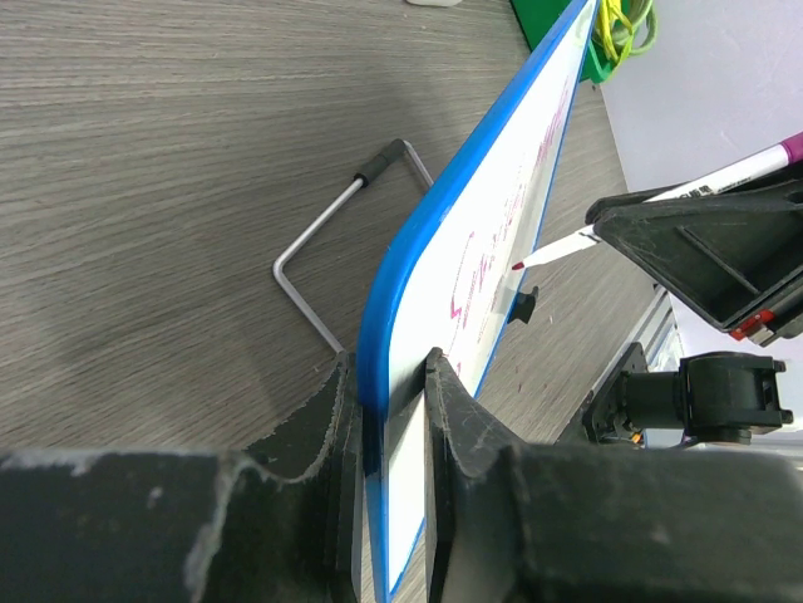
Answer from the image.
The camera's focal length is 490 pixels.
From the jaws, how far left or right is the marker? Measure in inches.
Right 6.6 in
Which direction and how far sideways to align the fingertips with the small blue-rimmed whiteboard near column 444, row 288? Measure in inches.
Right 0.6 in
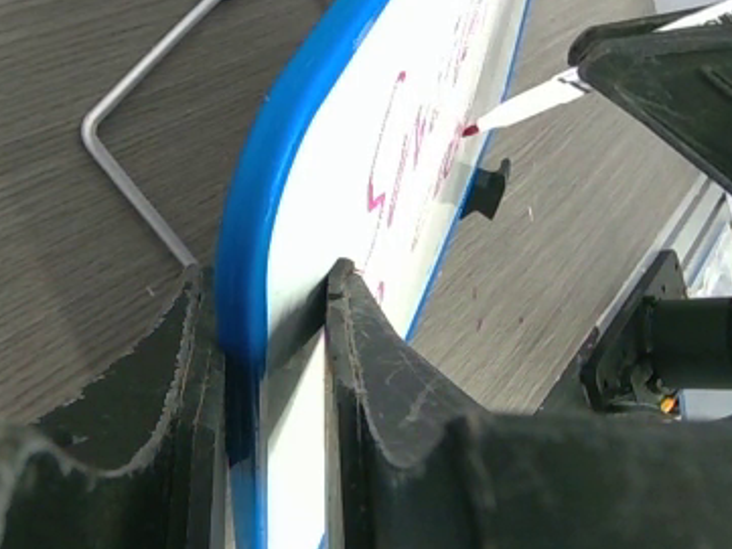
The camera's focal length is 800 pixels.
From the jaws, how far left or right is the small blue-rimmed whiteboard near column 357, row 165? Measure in inches.
Right 0.6 in
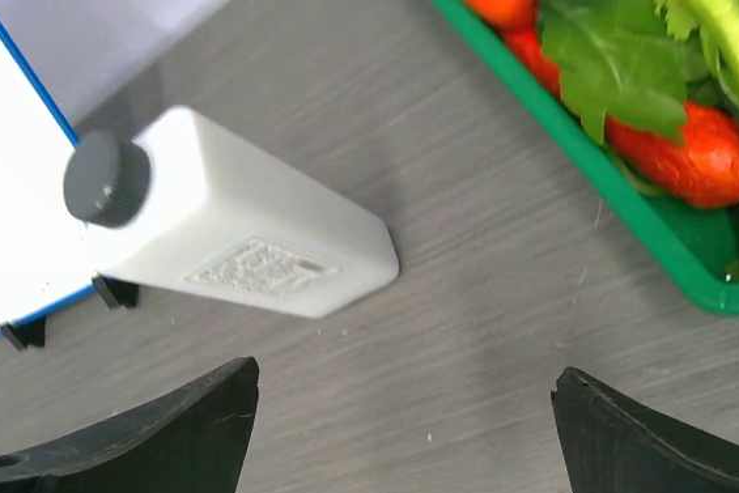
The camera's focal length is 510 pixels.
From the jaws, how far left or right is the small blue-rimmed whiteboard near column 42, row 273? Measure in inches.
Left 12.8 in
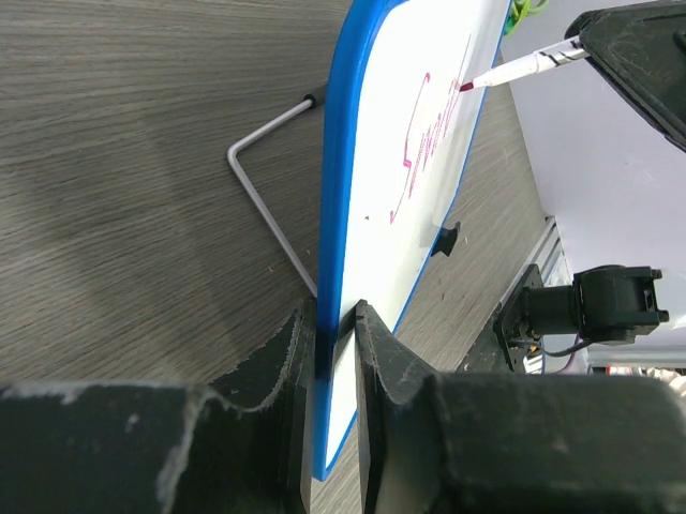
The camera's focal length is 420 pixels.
From the jaws, how far left or right is the small blue-rimmed whiteboard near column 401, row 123? Measure in inches.
Right 0.8 in
